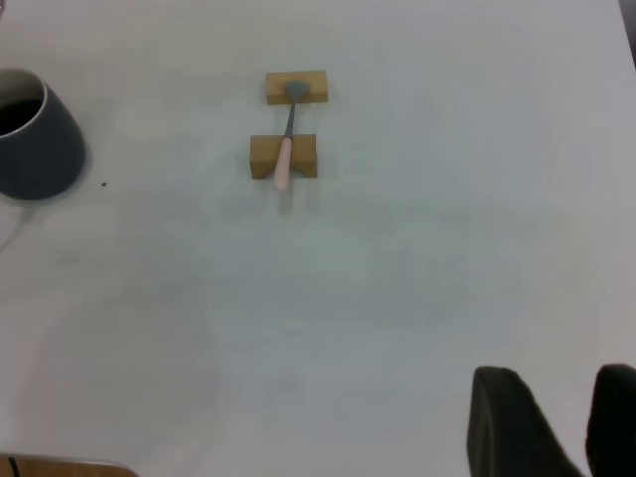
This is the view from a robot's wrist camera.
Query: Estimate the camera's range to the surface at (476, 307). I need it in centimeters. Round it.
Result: 50 cm
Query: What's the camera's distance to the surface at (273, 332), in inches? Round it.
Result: 19 in
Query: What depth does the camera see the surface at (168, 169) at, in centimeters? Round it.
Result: 56 cm
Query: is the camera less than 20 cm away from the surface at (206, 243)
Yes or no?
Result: no
